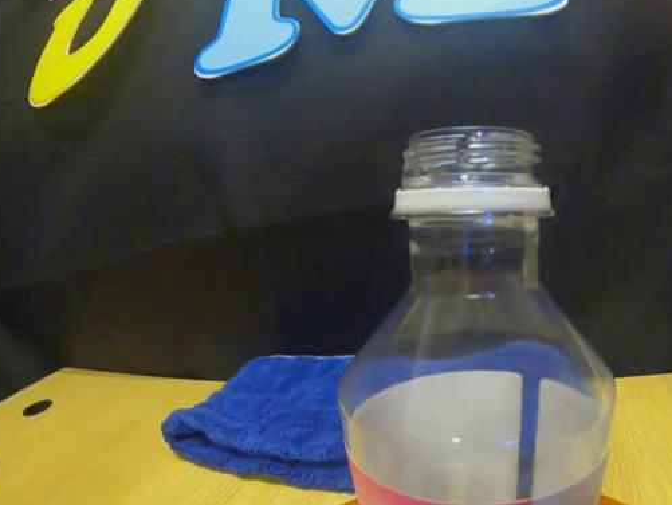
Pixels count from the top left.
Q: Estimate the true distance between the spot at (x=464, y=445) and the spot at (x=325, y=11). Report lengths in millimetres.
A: 373 mm
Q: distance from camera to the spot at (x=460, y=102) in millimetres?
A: 290 mm
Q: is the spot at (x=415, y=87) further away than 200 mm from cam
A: yes
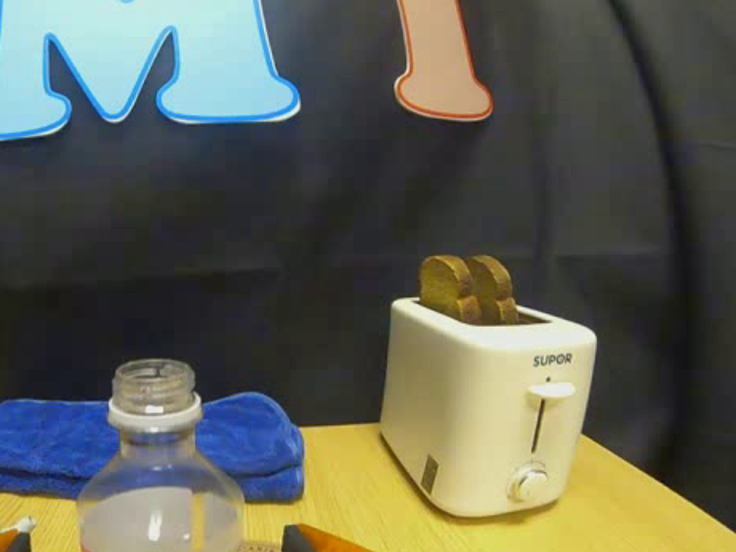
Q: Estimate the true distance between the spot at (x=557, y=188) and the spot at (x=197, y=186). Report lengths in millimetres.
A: 427 mm
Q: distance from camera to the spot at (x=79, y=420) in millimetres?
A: 365 mm
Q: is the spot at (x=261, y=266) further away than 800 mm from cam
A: no
